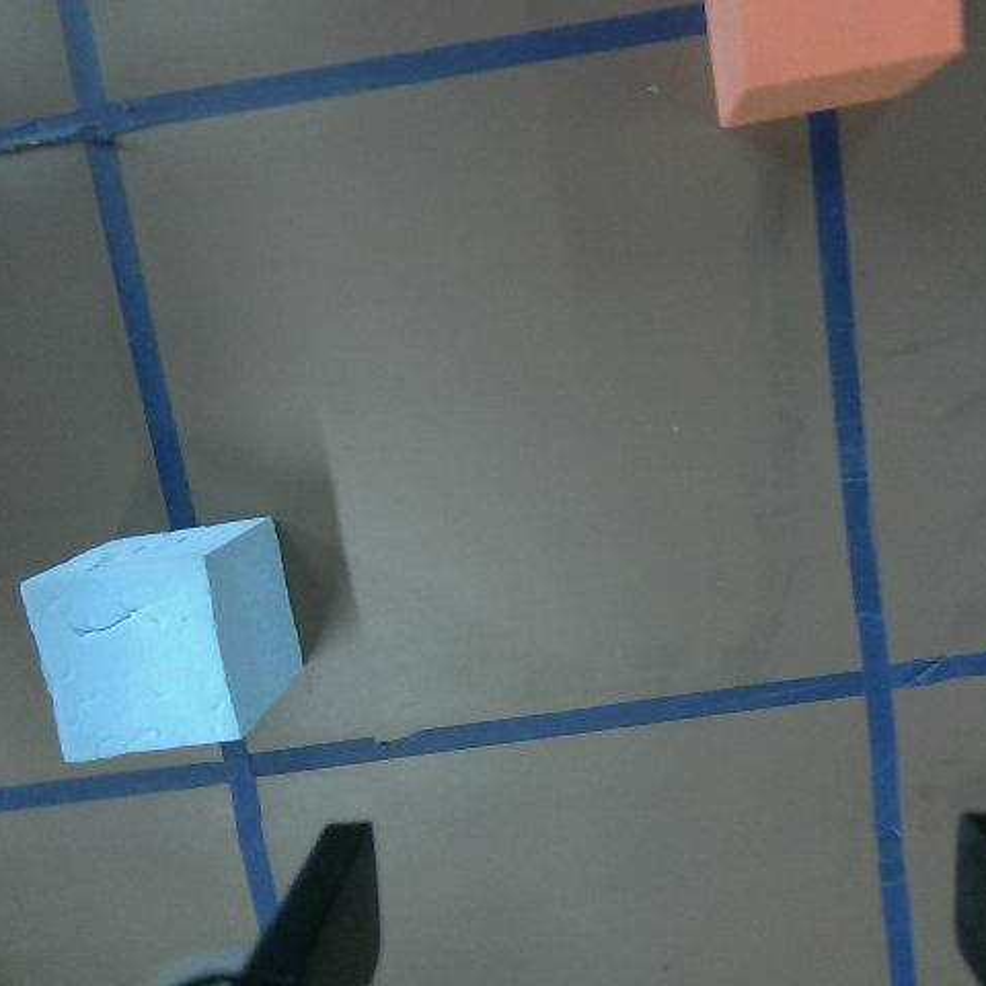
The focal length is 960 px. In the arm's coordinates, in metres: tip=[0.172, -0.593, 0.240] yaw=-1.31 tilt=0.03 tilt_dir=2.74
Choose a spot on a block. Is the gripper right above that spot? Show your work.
Block: pixel (163, 631)
Spot straight below the gripper: (630, 555)
Error right in the image ~ -0.164 m
Error up in the image ~ -0.010 m
Image right, in the arm's axes = (cos(yaw), sin(yaw)) = (cos(-1.31), sin(-1.31)) = (0.258, -0.966)
Image up, in the arm's axes = (-sin(yaw), cos(yaw)) = (0.966, 0.258)
Move = error right * image right + error up * image up = -0.164 * (0.258, -0.966) + (-0.010) * (0.966, 0.258) = (-0.052, 0.156) m
Goal = tip + move = (0.172, -0.593) + (-0.052, 0.156) = (0.120, -0.437) m
Distance to move = sqrt((-0.052)**2 + 0.156**2) = 0.164 m
Lined up (within 0.02 m)? 0.164 >= 0.02, so no
